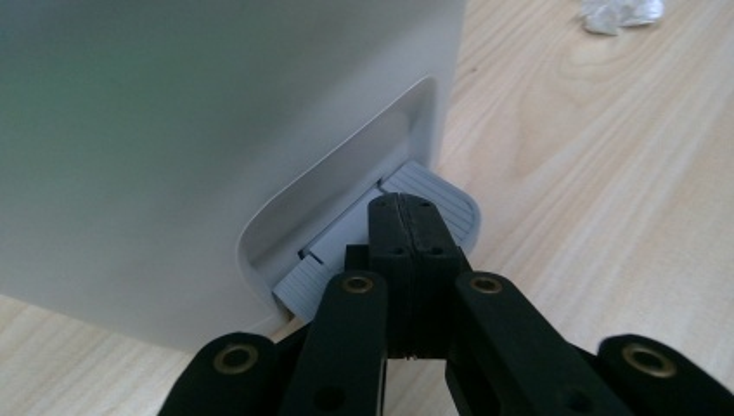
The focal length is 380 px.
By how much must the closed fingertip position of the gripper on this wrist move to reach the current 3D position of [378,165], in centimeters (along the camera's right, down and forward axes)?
(-0.6, -2.2, 1.3)

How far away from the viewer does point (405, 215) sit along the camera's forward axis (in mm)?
94

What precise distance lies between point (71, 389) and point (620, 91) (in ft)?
0.91

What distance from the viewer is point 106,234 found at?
0.205 feet

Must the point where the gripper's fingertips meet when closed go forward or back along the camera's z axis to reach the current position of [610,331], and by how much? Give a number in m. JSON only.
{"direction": "forward", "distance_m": 0.018}

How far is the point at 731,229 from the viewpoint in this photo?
14.8 cm

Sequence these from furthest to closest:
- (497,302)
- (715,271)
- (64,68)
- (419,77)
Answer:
(715,271)
(419,77)
(497,302)
(64,68)

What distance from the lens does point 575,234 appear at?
15.3cm

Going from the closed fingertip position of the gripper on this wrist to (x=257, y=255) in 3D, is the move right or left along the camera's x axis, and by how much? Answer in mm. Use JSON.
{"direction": "left", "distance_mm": 40}

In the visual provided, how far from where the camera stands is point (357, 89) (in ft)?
0.26

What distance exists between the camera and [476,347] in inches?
2.46

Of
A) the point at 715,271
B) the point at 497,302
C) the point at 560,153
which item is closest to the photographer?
the point at 497,302

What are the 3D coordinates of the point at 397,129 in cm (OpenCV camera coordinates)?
(1.0, -2.6, 12.2)

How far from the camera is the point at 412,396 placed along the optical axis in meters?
0.13

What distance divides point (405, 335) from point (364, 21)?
63mm

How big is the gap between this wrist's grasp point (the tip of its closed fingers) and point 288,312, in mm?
47

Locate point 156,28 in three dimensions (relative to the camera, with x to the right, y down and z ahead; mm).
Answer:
(-27, -23, 47)

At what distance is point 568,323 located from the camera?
0.14m

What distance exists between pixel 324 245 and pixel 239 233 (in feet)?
0.10

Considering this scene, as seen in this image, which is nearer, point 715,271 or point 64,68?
point 64,68

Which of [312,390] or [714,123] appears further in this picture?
[714,123]

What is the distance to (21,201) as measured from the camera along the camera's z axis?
0.05 meters

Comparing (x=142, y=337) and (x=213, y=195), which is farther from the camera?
(x=142, y=337)

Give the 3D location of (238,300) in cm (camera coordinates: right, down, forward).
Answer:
(-3.5, 2.5, 10.3)

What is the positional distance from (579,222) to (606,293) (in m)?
0.03

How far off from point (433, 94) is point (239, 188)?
0.07 m
